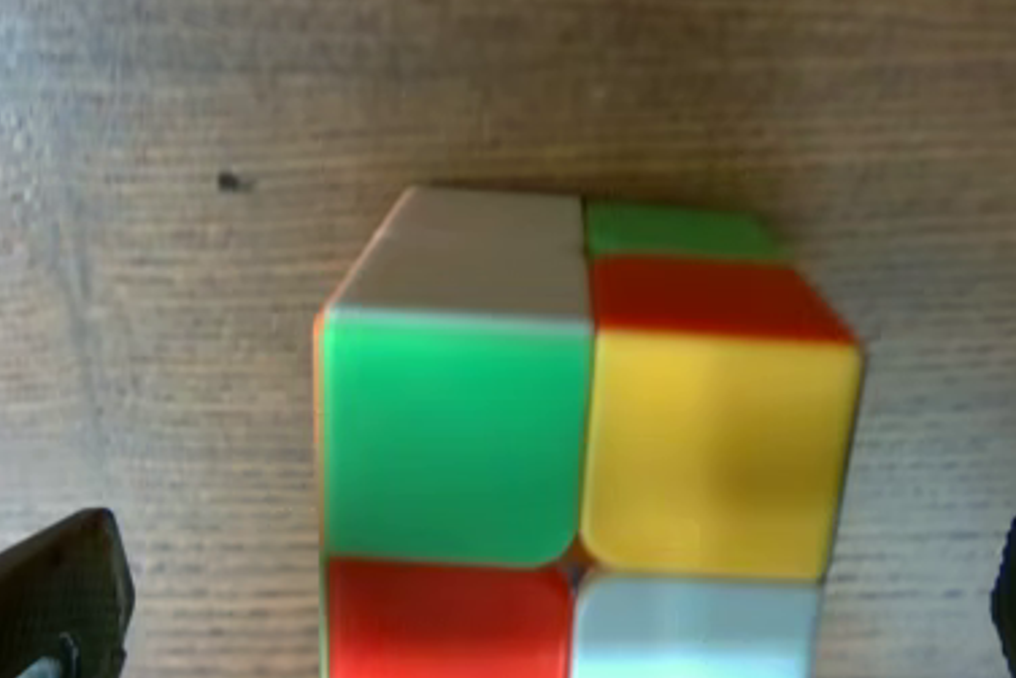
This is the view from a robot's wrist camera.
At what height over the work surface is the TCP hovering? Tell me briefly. To bring its tips level with the work surface, the hand must descend 43 mm.
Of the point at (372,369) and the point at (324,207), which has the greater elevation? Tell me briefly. Of the point at (372,369) and the point at (324,207), the point at (372,369) is higher.
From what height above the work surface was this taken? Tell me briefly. The camera is 125 mm above the work surface.
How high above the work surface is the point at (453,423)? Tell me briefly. The point at (453,423) is 53 mm above the work surface.
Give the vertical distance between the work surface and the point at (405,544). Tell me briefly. Relative to the work surface, the height of the point at (405,544) is 53 mm.
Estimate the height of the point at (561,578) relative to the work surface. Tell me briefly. The point at (561,578) is 53 mm above the work surface.
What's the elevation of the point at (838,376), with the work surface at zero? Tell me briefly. The point at (838,376) is 53 mm above the work surface.
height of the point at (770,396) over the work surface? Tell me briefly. Relative to the work surface, the height of the point at (770,396) is 53 mm.
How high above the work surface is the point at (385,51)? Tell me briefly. Measured up from the work surface, the point at (385,51) is at 0 mm.
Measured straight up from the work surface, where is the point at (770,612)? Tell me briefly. Relative to the work surface, the height of the point at (770,612) is 53 mm.
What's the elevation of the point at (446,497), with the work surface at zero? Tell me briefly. The point at (446,497) is 53 mm above the work surface.
